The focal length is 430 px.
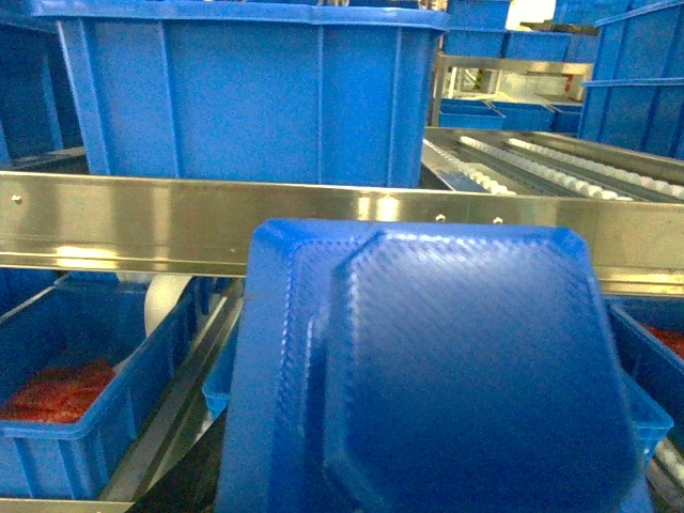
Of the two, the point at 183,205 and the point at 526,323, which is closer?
the point at 526,323

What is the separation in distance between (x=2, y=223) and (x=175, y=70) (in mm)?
224

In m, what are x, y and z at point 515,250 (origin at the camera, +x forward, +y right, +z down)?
(0.065, 0.025, -0.003)

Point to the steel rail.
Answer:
[128,220]

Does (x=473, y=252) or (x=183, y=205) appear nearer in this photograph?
(x=473, y=252)

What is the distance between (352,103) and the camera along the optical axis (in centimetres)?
37.8

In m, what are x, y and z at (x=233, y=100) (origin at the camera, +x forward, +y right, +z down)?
(0.377, -0.104, -0.146)

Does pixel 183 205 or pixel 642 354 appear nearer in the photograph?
pixel 183 205

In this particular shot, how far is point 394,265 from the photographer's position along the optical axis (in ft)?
0.20

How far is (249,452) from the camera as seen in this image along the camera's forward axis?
0.06 m

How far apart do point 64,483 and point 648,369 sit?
1144 millimetres

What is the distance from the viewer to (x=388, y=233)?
0.07 m

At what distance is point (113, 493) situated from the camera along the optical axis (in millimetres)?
700

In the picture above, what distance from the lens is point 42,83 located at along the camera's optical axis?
0.50 m

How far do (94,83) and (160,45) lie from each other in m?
0.07

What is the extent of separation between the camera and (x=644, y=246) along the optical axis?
0.44m

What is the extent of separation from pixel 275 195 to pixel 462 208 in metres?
0.17

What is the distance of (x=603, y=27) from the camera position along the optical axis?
1.10 metres
